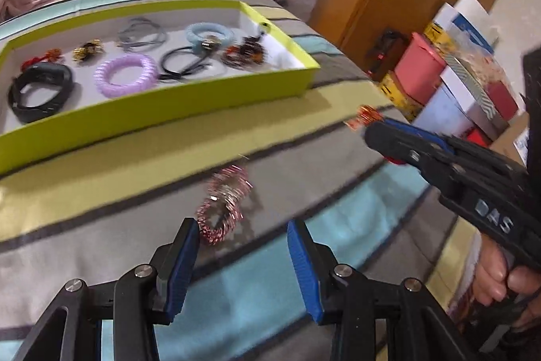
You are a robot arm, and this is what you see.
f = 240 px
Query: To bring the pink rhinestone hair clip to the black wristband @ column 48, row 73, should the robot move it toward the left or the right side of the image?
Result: Left
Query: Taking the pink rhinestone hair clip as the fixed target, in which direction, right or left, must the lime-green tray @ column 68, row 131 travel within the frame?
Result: Right
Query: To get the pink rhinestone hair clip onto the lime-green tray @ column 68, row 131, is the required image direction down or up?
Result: Up
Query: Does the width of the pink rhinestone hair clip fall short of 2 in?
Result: Yes
